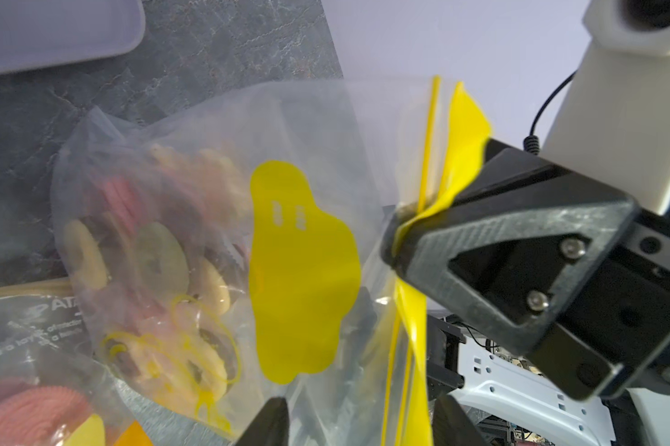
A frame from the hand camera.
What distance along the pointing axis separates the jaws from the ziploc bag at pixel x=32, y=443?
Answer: 1.3 cm ahead.
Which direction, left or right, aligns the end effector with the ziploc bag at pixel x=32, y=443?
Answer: Left, I think.
